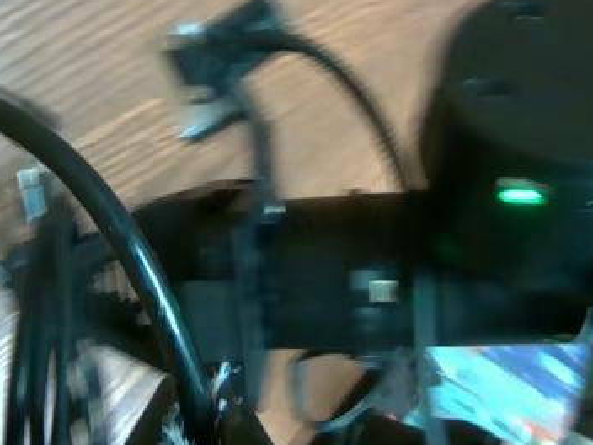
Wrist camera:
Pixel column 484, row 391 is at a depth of 128.8 cm.
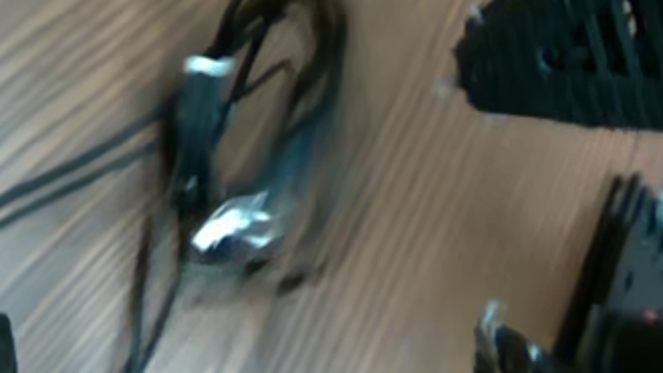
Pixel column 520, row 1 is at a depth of 13.2 cm.
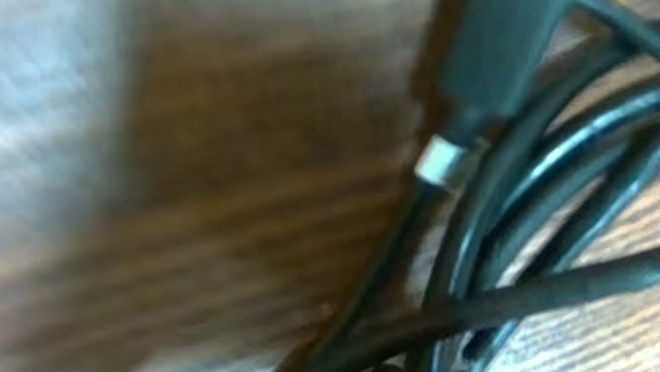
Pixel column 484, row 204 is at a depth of 8.9 cm.
